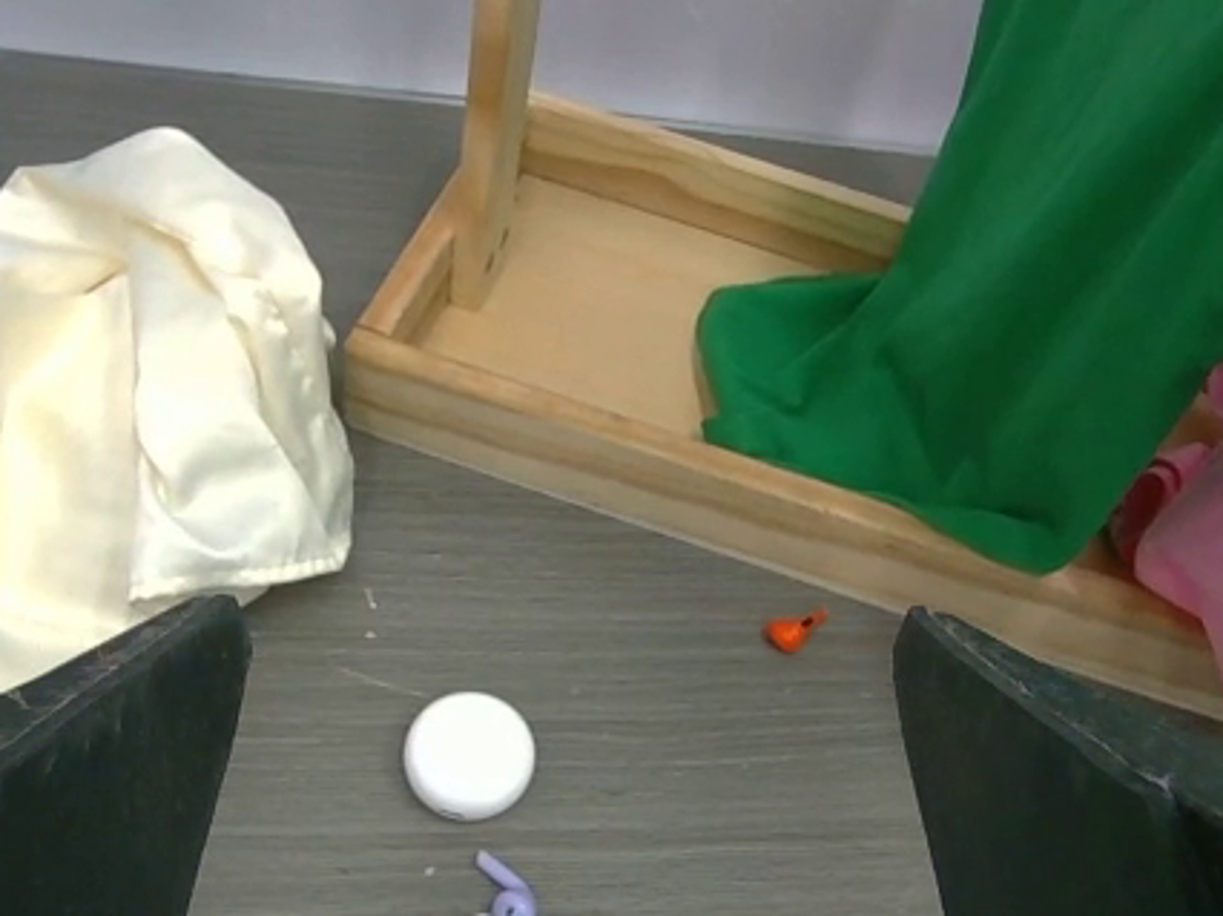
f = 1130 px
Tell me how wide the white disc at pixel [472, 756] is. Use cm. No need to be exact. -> I'd estimate 5 cm.
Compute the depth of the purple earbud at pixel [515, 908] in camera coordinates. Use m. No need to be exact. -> Looks like 0.39 m.
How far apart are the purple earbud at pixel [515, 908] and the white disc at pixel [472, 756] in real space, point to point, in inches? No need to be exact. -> Looks like 2 in.
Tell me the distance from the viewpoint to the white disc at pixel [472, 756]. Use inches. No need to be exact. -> 16 in.
